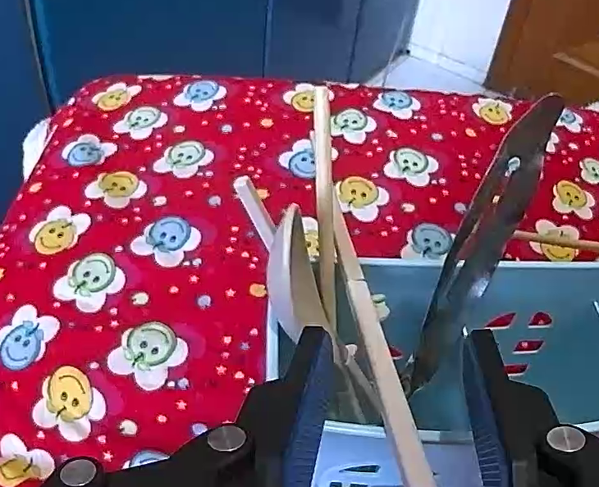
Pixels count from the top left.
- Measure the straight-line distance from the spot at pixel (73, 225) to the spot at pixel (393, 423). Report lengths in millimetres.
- approx. 246mm
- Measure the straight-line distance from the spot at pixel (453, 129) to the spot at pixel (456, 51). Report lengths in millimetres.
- approx. 1304mm
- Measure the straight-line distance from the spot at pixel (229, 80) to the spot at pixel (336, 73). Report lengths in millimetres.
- approx. 928mm
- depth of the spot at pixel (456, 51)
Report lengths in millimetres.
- approx. 1506mm
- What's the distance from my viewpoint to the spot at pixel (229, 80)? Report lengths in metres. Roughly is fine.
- approx. 0.40m
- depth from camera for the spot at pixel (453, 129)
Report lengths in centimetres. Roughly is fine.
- approx. 38cm
